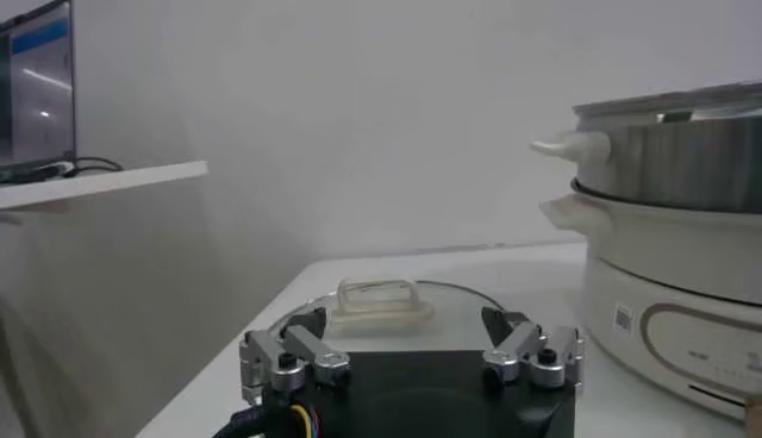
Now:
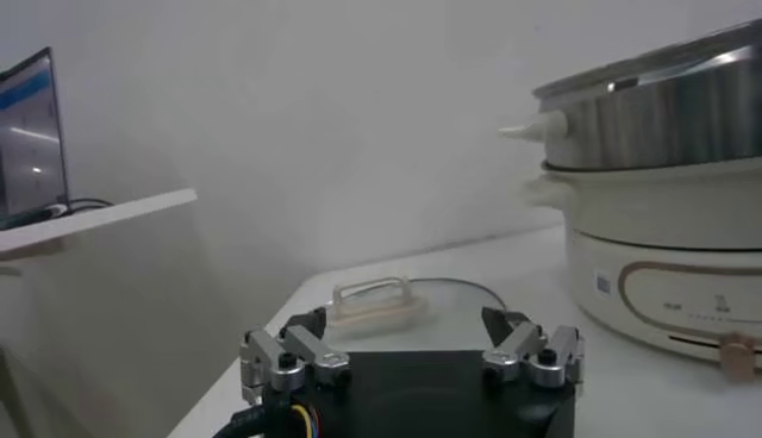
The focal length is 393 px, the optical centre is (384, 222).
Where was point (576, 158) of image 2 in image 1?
[612, 185]
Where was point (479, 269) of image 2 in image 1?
[487, 279]
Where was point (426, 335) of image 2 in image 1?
[429, 343]
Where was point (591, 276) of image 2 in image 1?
[610, 308]
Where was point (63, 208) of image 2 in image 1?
[70, 167]
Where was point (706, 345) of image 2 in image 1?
[731, 402]
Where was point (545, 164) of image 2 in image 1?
[576, 185]
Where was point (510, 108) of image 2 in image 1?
[538, 117]
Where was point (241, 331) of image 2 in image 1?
[236, 308]
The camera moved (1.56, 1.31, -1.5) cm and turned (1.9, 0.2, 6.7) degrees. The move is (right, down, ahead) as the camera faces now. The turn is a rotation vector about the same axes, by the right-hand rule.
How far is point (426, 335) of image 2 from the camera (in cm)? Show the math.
In image 1: (429, 343)
Lens distortion: small
Corrected for the turn = (429, 343) rotated by (-1.9, -0.2, -6.7) degrees = (443, 351)
Disparity in x = 443 − 426 = 17 px
Pixels from centre = 443 − 384 = 59 px
Depth = (focal length × move right − pixels from centre × move ahead) ÷ disparity = (393 × 1.56 − 59 × (-1.5)) ÷ 17 = (613.08 − (-88.5)) ÷ 17 = 701.58 ÷ 17 = 41.3 cm
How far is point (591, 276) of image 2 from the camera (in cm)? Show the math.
In image 1: (610, 308)
Lens distortion: small
Corrected for the turn = (610, 308) rotated by (-1.9, -0.2, -6.7) degrees = (619, 294)
Disparity in x = 619 − 591 = 28 px
Pixels from centre = 619 − 384 = 235 px
Depth = (focal length × move right − pixels from centre × move ahead) ÷ disparity = (393 × 1.56 − 235 × (-1.5)) ÷ 28 = (613.08 − (-352.5)) ÷ 28 = 965.58 ÷ 28 = 34.5 cm
